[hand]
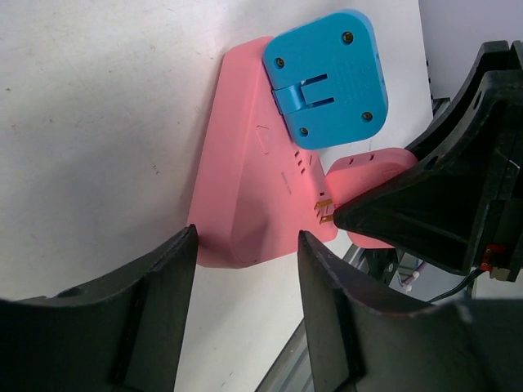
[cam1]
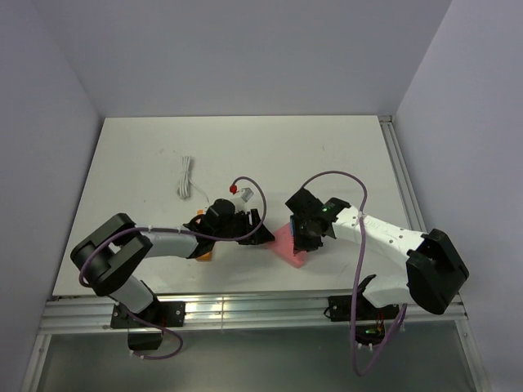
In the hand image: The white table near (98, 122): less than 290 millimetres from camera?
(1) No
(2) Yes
2
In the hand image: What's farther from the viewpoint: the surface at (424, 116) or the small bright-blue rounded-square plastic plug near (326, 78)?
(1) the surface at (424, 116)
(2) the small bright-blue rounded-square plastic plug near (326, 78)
1
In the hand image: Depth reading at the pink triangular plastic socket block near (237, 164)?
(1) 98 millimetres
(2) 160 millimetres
2
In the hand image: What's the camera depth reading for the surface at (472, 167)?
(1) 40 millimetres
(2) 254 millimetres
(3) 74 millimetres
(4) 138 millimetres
4
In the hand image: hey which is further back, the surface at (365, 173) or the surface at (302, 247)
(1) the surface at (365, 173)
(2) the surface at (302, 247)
1
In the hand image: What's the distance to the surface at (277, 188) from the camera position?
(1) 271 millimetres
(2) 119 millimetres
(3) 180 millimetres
3
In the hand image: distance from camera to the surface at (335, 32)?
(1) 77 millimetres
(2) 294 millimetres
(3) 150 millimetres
3
